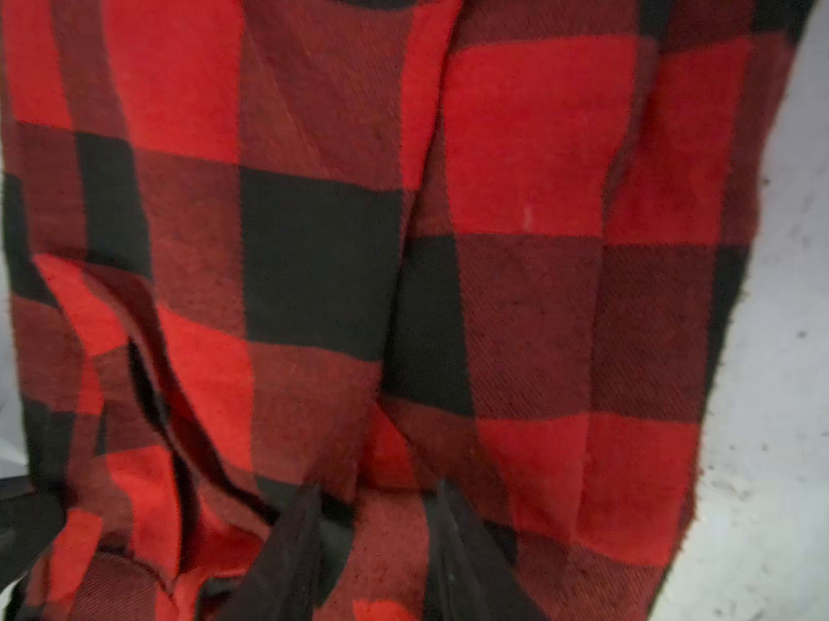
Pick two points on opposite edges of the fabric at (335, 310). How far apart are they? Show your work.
Real size ≈ 21.6 cm
Edges: (11, 310), (729, 310)
Size in the image = 729 - 11 = 718 px
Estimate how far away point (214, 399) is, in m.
0.095
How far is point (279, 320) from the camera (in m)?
0.084
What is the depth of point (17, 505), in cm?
12.4
